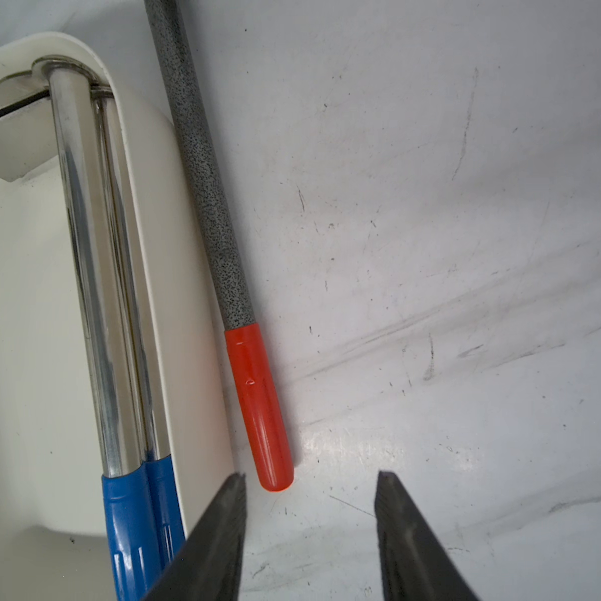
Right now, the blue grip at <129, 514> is 178 mm from the gripper tips.
